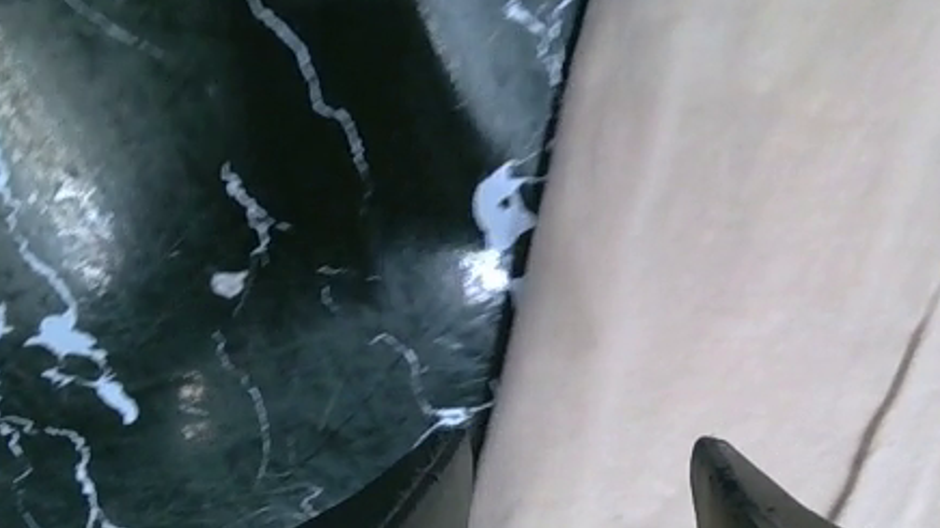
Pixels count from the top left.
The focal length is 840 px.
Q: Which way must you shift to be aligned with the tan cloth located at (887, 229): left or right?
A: Right, as far as I can tell.
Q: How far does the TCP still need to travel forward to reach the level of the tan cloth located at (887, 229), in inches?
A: 3.1 in.
